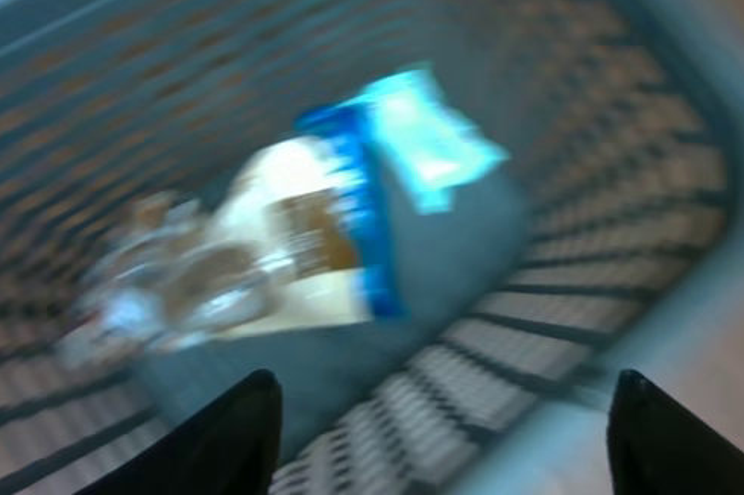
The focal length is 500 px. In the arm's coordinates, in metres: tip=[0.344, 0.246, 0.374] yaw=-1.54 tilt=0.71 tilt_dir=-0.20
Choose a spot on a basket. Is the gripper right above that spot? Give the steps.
Basket: pixel (143, 61)
Where the gripper would land: (355, 350)
Offset right in the picture ~ -0.146 m
Offset up in the picture ~ 0.176 m
Picture right, in the arm's axes = (cos(yaw), sin(yaw)) = (cos(-1.54), sin(-1.54)) = (0.031, -1.000)
Picture up, in the arm's axes = (-sin(yaw), cos(yaw)) = (1.000, 0.031)
Move = offset right * picture right + offset up * picture up = -0.146 * (0.031, -1.000) + 0.176 * (1.000, 0.031) = (0.171, 0.151) m
New position = tip + move = (0.344, 0.246) + (0.171, 0.151) = (0.515, 0.397) m
Length of the move = sqrt(0.171**2 + 0.151**2) = 0.228 m
Lined up (within 0.02 m)? 0.228 >= 0.02, so no
